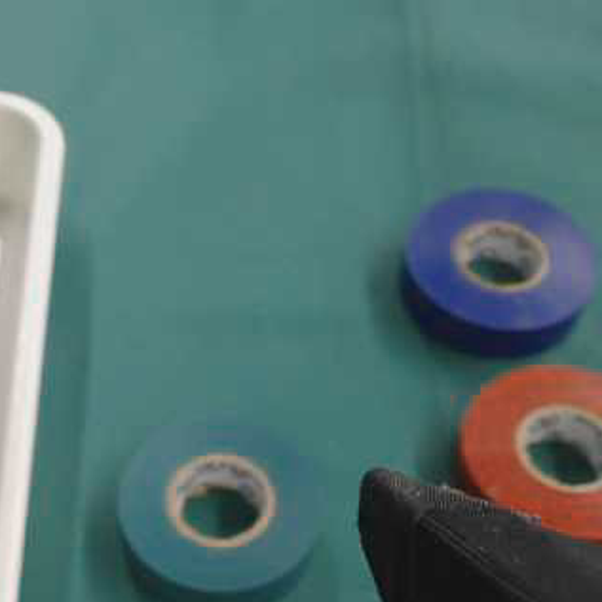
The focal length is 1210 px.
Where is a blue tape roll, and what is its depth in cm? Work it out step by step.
Location: (511, 314)
Endpoints: (403, 273), (593, 273)
Span in pixels = 593 − 403 = 190 px
Physical span ≈ 7.5 cm
Depth = focal length × physical span ÷ span in pixels = 1210 × 7.5 ÷ 190 = 47.8 cm
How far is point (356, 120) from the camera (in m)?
0.55
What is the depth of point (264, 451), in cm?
43.0
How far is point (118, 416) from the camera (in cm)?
45.9
